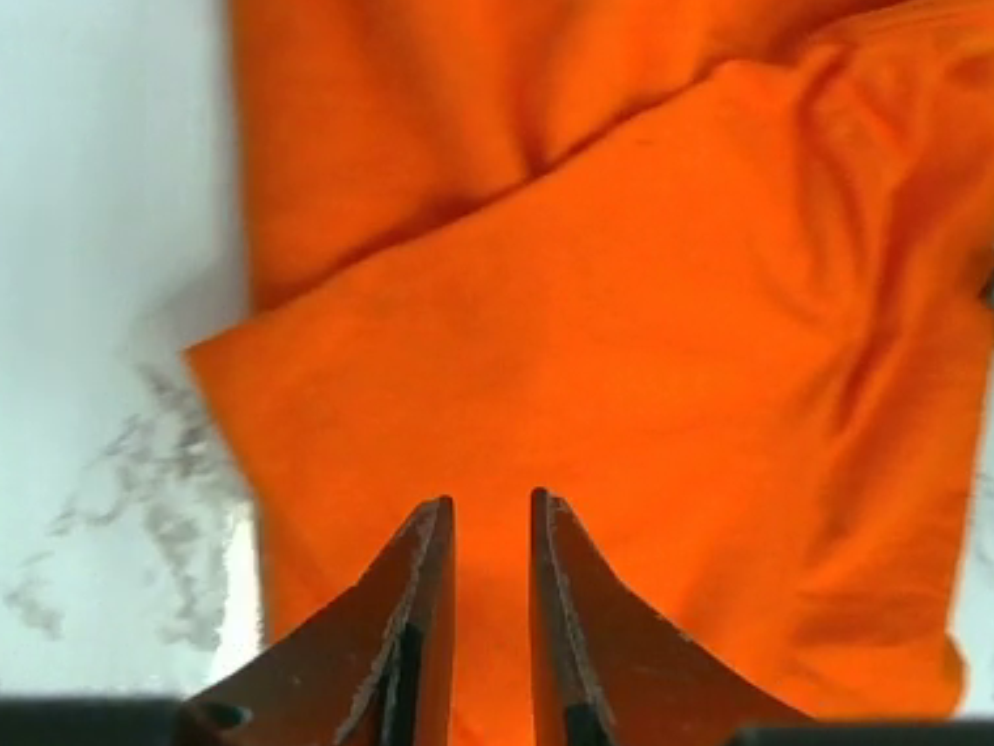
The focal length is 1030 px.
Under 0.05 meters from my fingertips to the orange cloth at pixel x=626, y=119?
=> No
